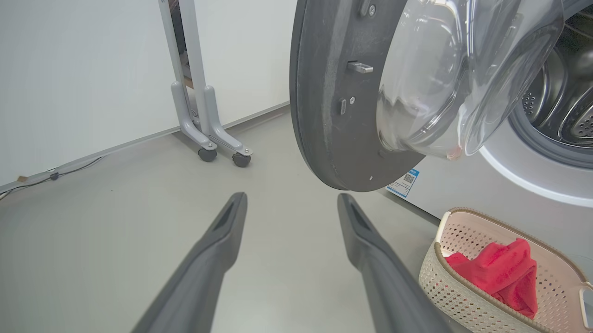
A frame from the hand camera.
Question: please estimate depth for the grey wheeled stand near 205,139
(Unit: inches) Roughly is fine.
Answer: 32

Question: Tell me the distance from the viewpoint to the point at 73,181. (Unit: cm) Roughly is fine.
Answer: 70

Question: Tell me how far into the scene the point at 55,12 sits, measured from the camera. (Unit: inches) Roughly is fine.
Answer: 19

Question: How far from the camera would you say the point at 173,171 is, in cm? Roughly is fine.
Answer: 74

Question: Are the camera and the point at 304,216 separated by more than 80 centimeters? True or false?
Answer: false

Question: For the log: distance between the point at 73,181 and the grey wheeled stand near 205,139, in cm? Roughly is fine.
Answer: 43

